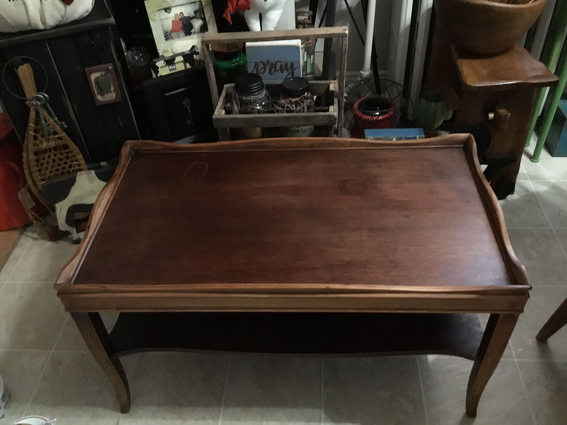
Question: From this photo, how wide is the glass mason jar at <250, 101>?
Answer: roughly 0.09m

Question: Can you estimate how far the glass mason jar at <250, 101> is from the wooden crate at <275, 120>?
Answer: I'd say 0.08m.

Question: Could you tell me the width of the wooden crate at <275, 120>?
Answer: I'd estimate 0.33m.

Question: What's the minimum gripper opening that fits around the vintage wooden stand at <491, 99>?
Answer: About 0.27m.

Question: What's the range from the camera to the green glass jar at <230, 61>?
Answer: I'd say 1.98m.

